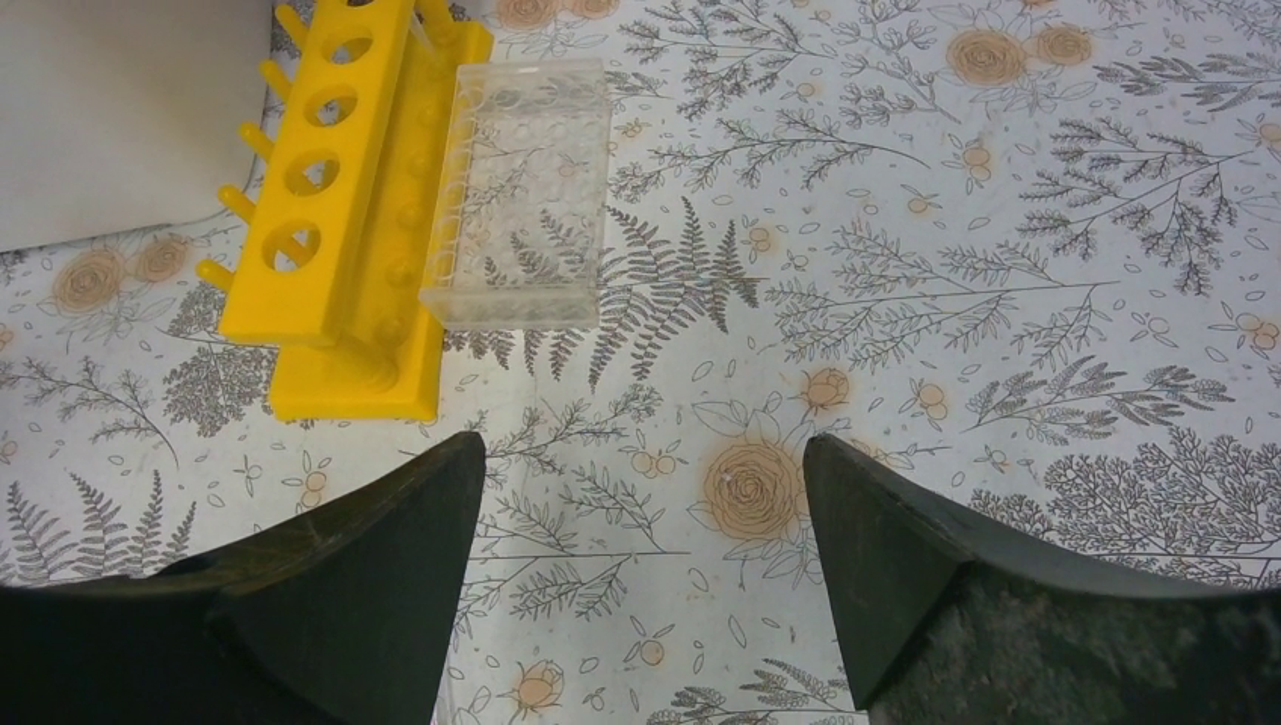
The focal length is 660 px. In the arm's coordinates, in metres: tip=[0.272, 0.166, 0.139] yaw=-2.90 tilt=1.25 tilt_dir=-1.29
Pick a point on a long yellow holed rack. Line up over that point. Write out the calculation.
Long yellow holed rack: pixel (322, 286)
Where the gripper would land: (683, 531)
Offset right in the image ≈ -0.117 m
Offset up in the image ≈ 0.072 m
Image right, in the arm's axes = (cos(yaw), sin(yaw)) = (cos(-2.90), sin(-2.90)) = (-0.971, -0.239)
Image up, in the arm's axes = (-sin(yaw), cos(yaw)) = (0.239, -0.971)
Move = offset right · image right + offset up · image up = -0.117 · (-0.971, -0.239) + 0.072 · (0.239, -0.971) = (0.131, -0.042) m
Goal = tip + move = (0.272, 0.166) + (0.131, -0.042) = (0.403, 0.124) m
Distance to move = √(0.131² + (-0.042)²) = 0.138 m
Already lined up (within 0.02 m)? 0.138 ≥ 0.02, so no
